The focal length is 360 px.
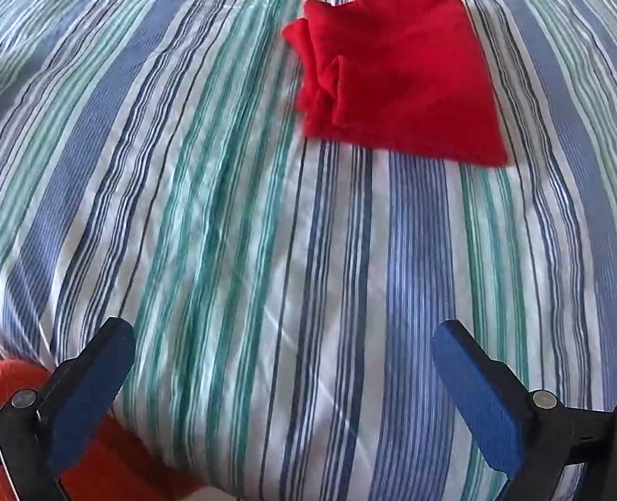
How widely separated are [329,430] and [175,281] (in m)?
0.166

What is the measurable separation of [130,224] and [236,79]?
193mm

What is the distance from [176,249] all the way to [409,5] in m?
0.420

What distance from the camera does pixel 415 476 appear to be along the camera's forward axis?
0.224m

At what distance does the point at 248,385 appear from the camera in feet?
0.818

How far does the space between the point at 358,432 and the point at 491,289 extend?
156mm

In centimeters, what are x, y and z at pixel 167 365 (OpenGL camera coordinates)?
(-10.6, -9.0, -25.2)

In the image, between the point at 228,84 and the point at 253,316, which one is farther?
the point at 228,84

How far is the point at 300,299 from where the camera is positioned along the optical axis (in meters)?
0.274

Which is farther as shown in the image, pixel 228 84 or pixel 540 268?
pixel 228 84

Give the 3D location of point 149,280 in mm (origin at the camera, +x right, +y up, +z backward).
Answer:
(-131, -27, -277)

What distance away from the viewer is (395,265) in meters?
0.283

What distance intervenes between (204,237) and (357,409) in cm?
18.3

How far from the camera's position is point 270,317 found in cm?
26.8

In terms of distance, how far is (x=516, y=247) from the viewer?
0.287 m

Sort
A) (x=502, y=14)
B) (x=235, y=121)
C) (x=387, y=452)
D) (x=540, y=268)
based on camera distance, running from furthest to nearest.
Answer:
(x=502, y=14), (x=235, y=121), (x=540, y=268), (x=387, y=452)

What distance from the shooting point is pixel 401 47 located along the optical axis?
36.9cm

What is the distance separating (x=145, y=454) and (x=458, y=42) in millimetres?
546

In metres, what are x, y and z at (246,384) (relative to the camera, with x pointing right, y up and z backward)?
(-0.044, -0.099, -0.249)

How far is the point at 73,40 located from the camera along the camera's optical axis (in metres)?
0.398

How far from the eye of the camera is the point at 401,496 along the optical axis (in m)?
0.218

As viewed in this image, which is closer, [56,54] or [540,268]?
[540,268]

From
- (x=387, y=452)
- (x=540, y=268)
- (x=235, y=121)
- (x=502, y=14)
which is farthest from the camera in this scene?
(x=502, y=14)
